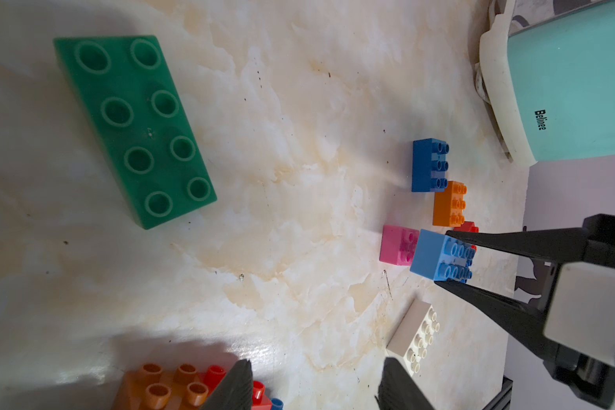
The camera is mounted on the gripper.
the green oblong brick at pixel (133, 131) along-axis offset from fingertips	3.7 centimetres
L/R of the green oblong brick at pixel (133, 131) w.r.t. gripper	left
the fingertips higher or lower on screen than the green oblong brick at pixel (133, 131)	lower
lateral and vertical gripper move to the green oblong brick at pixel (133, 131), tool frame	left by 6.5 centimetres, then up by 7.4 centimetres
